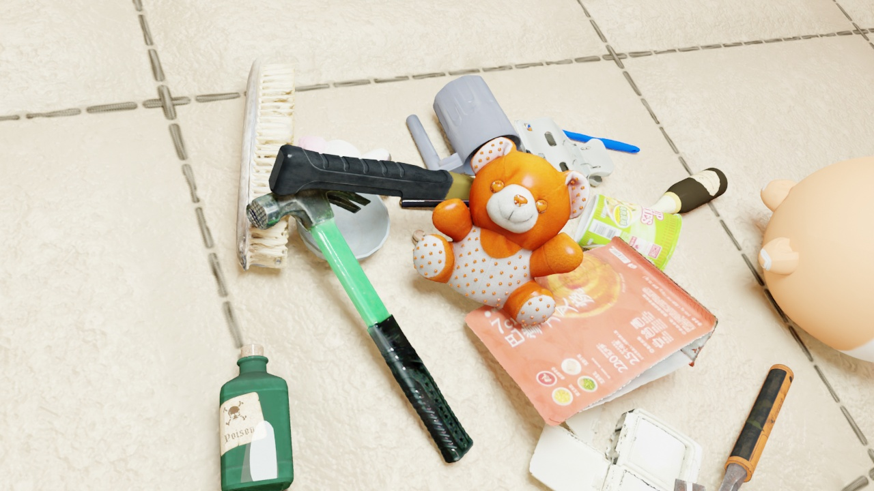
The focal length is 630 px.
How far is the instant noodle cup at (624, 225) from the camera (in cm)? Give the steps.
Opposite edges: (580, 217), (677, 244)
Real span across the view ≈ 12.9 cm
Span in pixels = √((677 - 580)² + (244 - 217)²) = 101 px
Distance = focal length · real span / span in pixels = 630 · 12.9 / 101 = 80.5 cm
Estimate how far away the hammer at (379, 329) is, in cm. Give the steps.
Opposite edges: (264, 194), (471, 448)
Real span across the view ≈ 33.0 cm
Span in pixels = √((471 - 264)² + (448 - 194)²) = 328 px
Distance = focal length · real span / span in pixels = 630 · 33.0 / 328 = 63.4 cm
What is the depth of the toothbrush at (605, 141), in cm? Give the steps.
Opposite edges: (563, 131), (639, 151)
Real span across the view ≈ 11.5 cm
Span in pixels = √((639 - 563)² + (151 - 131)²) = 79 px
Distance = focal length · real span / span in pixels = 630 · 11.5 / 79 = 91.7 cm
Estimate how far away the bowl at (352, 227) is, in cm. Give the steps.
Opposite edges: (297, 227), (389, 227)
Real span across the view ≈ 10.5 cm
Span in pixels = 389 - 297 = 92 px
Distance = focal length · real span / span in pixels = 630 · 10.5 / 92 = 71.9 cm
